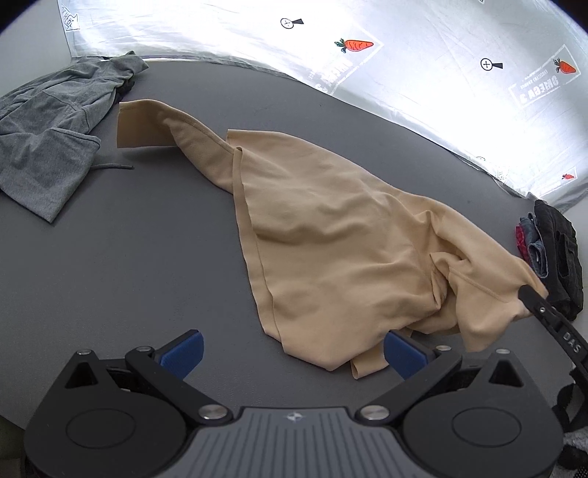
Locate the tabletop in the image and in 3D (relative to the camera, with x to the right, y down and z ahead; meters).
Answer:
[147,257], at (-0.175, -0.012, 0.297)

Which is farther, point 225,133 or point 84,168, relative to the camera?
point 225,133

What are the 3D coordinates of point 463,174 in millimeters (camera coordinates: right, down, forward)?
(462, -252, 613)

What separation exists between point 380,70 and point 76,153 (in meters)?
0.582

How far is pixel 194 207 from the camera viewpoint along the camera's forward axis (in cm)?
34.0

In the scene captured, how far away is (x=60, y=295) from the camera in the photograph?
9.52 inches

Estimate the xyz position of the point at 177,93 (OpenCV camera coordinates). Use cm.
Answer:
(-22.5, -33.7, 42.0)

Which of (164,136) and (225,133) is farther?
(225,133)

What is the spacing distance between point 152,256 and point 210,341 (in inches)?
4.86

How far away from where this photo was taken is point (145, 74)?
1.393 ft

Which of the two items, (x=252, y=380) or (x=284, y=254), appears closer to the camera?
(x=252, y=380)

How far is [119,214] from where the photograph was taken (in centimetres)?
30.5

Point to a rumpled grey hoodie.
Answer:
(48, 140)

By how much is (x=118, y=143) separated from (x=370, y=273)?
0.403 metres

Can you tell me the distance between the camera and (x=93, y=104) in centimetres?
29.9

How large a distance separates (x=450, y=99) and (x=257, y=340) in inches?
24.82

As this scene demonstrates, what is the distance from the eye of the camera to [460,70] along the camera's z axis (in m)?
0.377

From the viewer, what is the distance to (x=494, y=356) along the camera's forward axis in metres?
0.078

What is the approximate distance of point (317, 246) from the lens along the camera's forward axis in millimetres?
366

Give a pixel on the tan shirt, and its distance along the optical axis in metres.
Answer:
(331, 235), 0.368 metres
